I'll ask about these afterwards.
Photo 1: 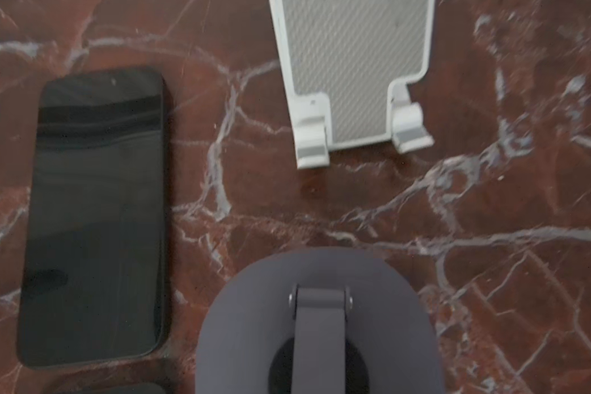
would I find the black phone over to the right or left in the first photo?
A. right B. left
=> B
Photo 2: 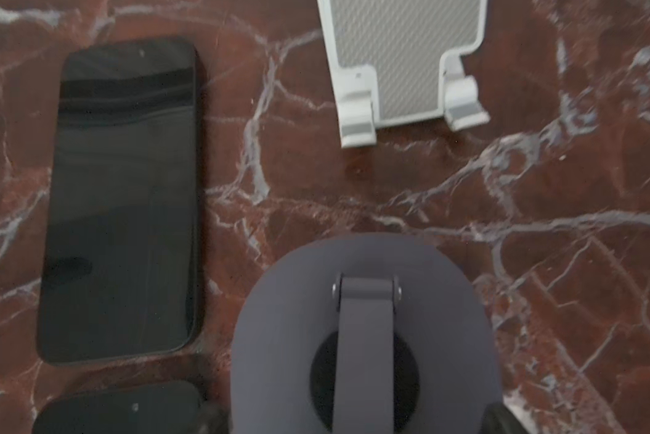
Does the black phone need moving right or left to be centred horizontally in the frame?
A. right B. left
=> A
